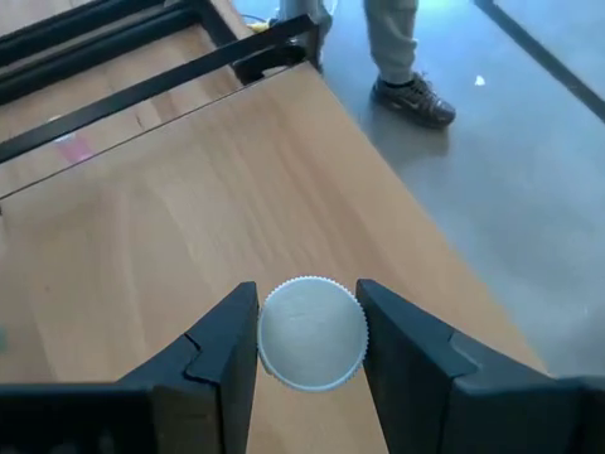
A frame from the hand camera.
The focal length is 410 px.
- Which sits in front relative to the camera, the surface at (509, 367) or the surface at (349, 42)?
(A) the surface at (349, 42) (B) the surface at (509, 367)
- B
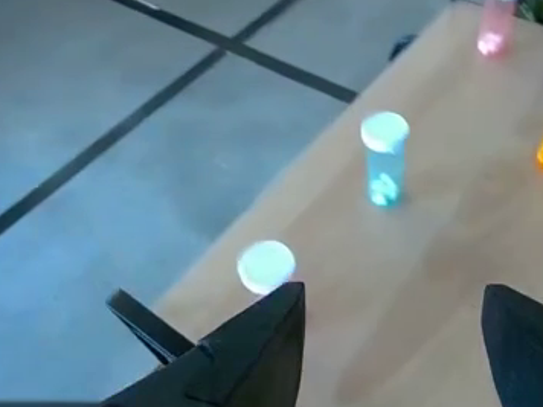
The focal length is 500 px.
- Which sits in front relative to the camera, the surface at (170, 118) or the surface at (159, 8)?
(A) the surface at (159, 8) (B) the surface at (170, 118)
- B
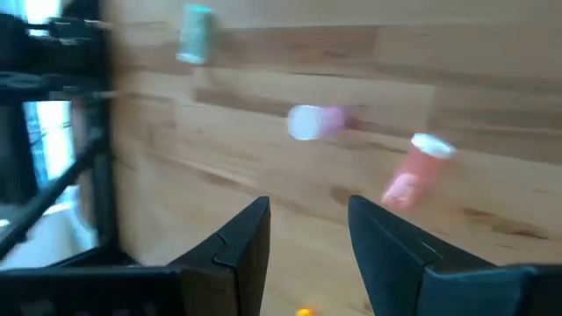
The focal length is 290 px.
- Which sits in front relative to the camera, the surface at (321, 231) or the surface at (472, 41)?
(A) the surface at (321, 231) (B) the surface at (472, 41)
- B
